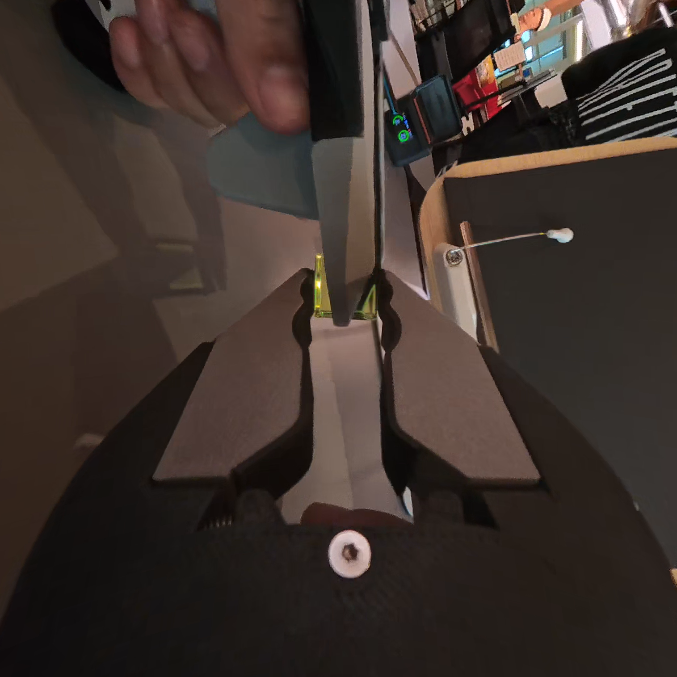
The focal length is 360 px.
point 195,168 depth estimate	18.1 centimetres
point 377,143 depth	14.2 centimetres
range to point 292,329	10.0 centimetres
